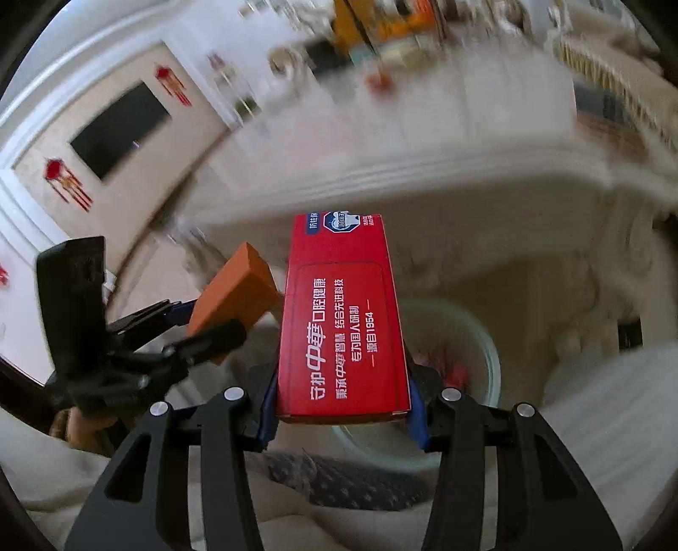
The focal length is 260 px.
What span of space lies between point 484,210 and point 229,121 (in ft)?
13.44

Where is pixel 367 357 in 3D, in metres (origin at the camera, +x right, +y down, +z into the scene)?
(0.009, 0.029, 0.092)

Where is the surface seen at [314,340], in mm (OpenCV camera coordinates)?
(-11, 23, 97)

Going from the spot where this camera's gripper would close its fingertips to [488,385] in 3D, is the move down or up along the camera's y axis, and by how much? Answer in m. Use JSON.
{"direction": "down", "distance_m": 0.107}

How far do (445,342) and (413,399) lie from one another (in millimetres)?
370

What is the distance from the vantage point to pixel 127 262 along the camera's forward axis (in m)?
2.25

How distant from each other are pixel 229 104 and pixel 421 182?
401.4cm

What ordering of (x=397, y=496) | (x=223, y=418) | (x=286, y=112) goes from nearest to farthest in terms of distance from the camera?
(x=223, y=418) < (x=397, y=496) < (x=286, y=112)

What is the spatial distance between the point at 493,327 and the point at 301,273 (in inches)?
20.60

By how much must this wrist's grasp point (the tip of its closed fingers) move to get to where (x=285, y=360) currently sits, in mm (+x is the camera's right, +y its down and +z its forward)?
(-23, -6, -37)

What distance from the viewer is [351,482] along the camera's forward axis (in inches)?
10.75

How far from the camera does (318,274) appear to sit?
11.4cm

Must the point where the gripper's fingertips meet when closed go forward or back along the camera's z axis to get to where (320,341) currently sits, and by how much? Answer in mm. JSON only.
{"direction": "back", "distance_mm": 33}

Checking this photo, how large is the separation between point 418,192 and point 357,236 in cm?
7.5

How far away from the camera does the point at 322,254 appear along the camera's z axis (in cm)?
12.1

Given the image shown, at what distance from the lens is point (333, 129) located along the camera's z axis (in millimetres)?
278

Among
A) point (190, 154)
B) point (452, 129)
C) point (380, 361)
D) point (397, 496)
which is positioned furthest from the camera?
point (190, 154)

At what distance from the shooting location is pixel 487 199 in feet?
0.52

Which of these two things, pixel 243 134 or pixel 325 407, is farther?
pixel 243 134

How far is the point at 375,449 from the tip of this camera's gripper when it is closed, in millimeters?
283

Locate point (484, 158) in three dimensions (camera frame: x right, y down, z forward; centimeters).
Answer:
(10.0, -8.5, 15.1)

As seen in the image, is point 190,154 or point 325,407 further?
point 190,154

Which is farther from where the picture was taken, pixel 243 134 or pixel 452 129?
pixel 243 134

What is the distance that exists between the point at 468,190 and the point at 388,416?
15.0cm

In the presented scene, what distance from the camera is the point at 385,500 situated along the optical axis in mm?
242

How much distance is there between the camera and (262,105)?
0.51 m

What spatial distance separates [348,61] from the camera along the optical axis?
58.0cm
